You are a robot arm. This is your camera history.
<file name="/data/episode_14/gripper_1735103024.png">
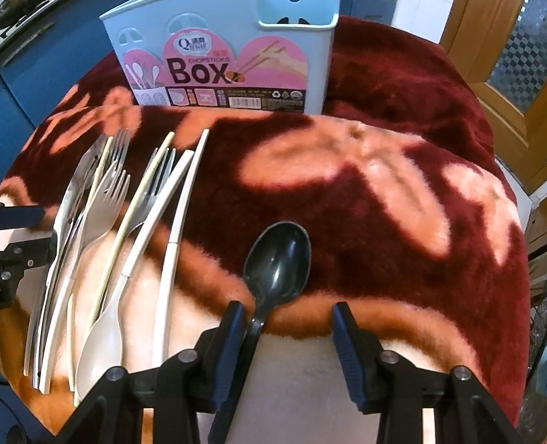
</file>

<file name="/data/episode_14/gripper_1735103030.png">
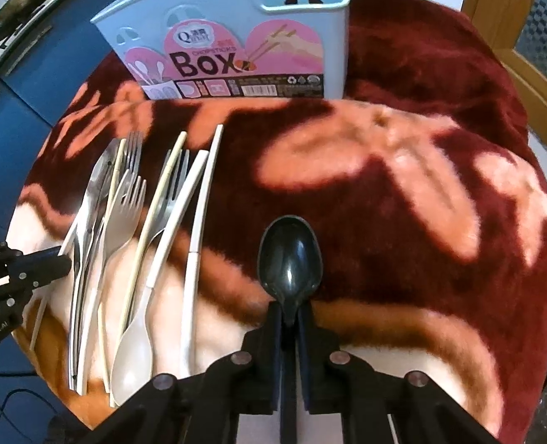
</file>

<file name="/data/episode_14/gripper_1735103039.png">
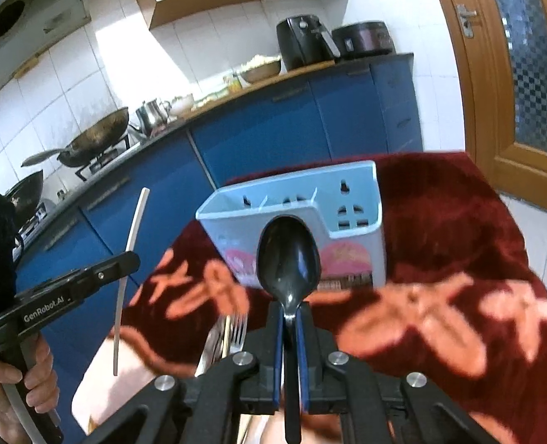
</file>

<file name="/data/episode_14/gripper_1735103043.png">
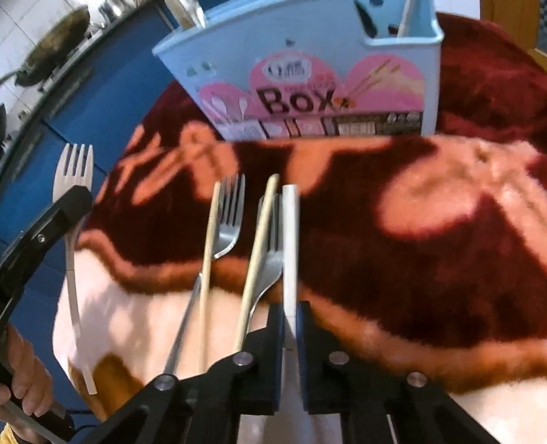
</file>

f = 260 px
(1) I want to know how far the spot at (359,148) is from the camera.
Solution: Approx. 6.3 in.
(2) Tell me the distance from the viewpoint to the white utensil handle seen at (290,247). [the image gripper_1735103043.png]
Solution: Approx. 5.2 in.
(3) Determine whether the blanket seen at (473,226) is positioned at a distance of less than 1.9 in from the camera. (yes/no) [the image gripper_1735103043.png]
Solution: No.
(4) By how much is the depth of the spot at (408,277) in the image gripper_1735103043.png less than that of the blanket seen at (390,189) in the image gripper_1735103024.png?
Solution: 1.4 in.
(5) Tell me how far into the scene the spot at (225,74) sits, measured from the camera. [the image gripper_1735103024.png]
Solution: Approx. 6.5 in.
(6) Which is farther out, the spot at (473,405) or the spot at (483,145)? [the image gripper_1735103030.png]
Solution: The spot at (483,145).
